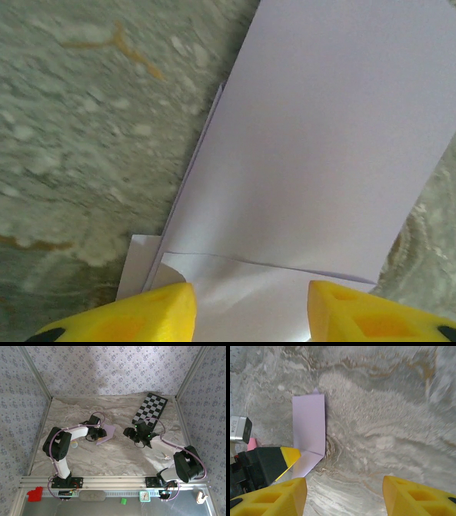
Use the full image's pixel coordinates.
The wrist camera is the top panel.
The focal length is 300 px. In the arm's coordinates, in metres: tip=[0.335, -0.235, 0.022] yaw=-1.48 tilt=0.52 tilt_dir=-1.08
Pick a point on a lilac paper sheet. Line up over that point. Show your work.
Lilac paper sheet: at (326, 139)
Going straight down, the gripper lands at: (238, 287)
Offset right in the picture ≈ 0.031 m
Offset up in the picture ≈ 0.046 m
Picture right, in the arm's axes = (cos(yaw), sin(yaw)) = (cos(-1.48), sin(-1.48)) = (0.091, -0.996)
Picture up, in the arm's axes = (-sin(yaw), cos(yaw)) = (0.996, 0.091)
Move = offset right × picture right + offset up × picture up = 0.031 × (0.091, -0.996) + 0.046 × (0.996, 0.091) = (0.049, -0.027) m
Target = tip + move = (0.335, -0.235) + (0.049, -0.027) = (0.384, -0.262) m
Length of the move = √(0.049² + (-0.027)²) = 0.056 m
Lined up to begin with (within 0.02 m)? 0.056 ≥ 0.02, so no
